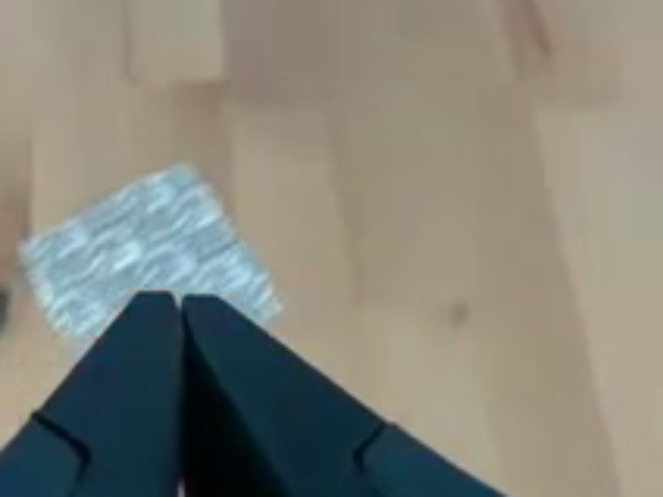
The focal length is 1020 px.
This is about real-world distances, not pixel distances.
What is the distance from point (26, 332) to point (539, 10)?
30.1 cm

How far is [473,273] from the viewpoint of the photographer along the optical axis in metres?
0.470

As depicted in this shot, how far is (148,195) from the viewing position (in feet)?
1.491

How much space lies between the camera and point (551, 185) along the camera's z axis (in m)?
0.496

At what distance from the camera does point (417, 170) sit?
48.6 cm

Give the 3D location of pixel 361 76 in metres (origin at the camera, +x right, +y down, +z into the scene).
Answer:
(0.012, -0.083, 0.501)

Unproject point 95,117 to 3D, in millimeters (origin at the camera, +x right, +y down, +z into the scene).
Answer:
(-111, -61, 464)

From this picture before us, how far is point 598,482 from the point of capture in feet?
1.460

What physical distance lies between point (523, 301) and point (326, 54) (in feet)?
0.479

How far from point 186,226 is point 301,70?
0.101 meters

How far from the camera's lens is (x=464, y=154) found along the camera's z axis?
1.620 ft

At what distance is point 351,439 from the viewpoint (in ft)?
0.250

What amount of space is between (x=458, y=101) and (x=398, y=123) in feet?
0.105

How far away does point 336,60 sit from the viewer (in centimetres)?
50.2

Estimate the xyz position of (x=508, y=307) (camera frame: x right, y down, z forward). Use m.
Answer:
(0.071, 0.024, 0.468)

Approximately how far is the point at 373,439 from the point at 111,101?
0.416m

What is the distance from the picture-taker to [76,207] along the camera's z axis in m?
0.445

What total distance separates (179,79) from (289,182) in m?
0.074
